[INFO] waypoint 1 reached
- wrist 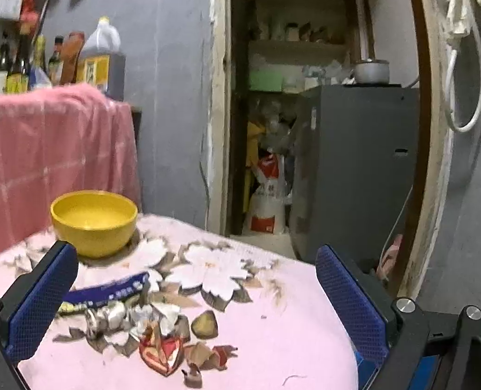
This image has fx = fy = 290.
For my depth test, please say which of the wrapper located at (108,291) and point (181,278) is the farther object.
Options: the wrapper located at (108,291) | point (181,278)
point (181,278)
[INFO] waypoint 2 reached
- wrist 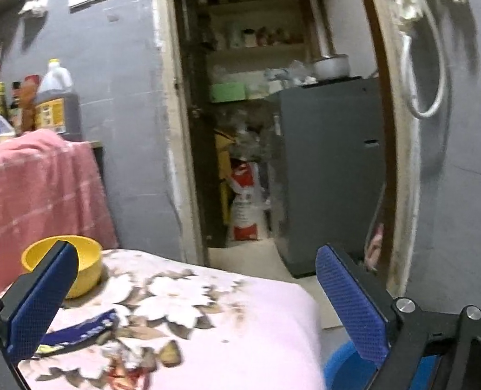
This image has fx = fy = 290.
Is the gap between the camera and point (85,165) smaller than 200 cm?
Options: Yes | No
Yes
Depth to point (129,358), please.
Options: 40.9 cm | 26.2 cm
26.2 cm
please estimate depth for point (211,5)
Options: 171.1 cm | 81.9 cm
171.1 cm
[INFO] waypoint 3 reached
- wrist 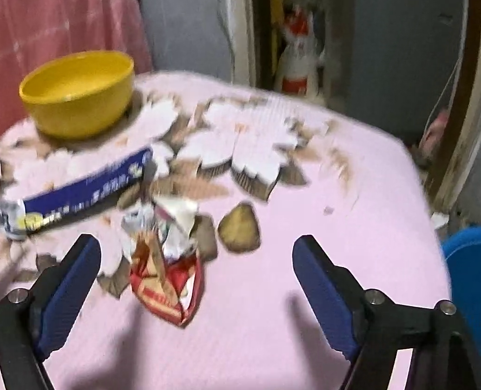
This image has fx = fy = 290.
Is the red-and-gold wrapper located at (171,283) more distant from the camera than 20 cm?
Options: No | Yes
No
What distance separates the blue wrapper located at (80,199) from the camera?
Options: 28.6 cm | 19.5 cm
19.5 cm
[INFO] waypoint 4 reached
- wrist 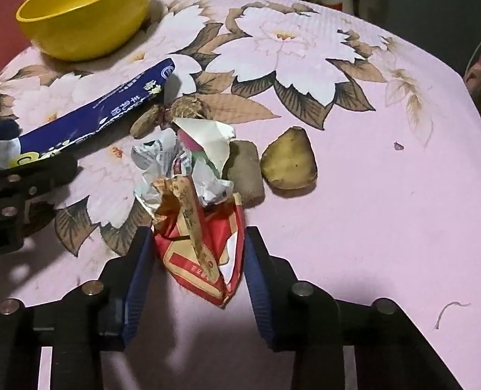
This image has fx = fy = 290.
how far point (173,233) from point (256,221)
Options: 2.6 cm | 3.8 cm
3.8 cm
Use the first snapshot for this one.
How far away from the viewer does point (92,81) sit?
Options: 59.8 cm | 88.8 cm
59.8 cm
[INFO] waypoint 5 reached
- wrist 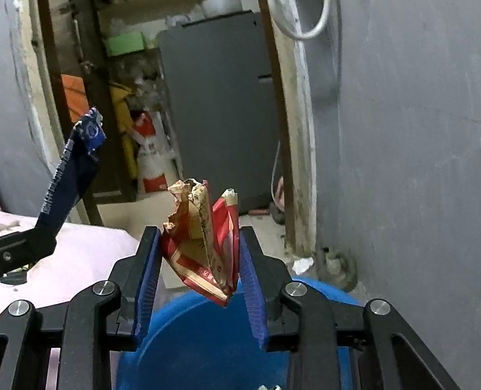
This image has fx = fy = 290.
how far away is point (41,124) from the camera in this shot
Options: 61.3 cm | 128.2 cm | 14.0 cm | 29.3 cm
61.3 cm
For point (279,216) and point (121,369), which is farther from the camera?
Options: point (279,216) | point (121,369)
point (279,216)
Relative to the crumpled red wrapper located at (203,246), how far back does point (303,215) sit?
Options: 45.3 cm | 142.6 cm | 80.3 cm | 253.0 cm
80.3 cm
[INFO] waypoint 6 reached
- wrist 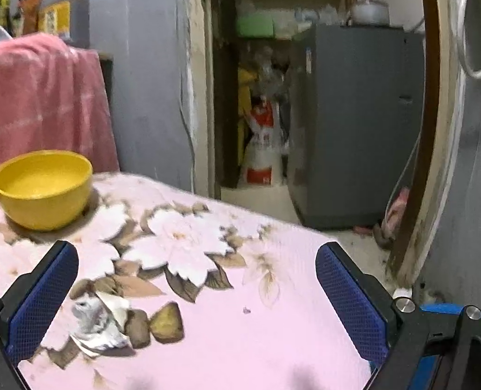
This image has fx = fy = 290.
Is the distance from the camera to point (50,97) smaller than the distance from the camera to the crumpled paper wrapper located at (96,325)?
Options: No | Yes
No
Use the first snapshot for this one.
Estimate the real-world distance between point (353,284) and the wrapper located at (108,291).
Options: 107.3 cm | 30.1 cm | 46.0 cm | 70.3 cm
30.1 cm
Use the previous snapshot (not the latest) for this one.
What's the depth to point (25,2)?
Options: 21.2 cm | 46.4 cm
46.4 cm
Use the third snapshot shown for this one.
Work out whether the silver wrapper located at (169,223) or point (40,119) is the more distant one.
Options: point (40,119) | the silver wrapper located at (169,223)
point (40,119)
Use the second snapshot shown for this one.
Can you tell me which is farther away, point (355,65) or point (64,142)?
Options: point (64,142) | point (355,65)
point (355,65)
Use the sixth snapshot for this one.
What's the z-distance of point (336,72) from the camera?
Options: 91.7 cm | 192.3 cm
91.7 cm
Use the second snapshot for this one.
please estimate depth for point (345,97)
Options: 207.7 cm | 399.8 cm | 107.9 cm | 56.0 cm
107.9 cm
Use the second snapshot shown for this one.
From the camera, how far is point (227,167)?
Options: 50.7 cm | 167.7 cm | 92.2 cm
167.7 cm
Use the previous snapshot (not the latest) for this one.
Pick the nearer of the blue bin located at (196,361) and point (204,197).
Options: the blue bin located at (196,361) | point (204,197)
point (204,197)
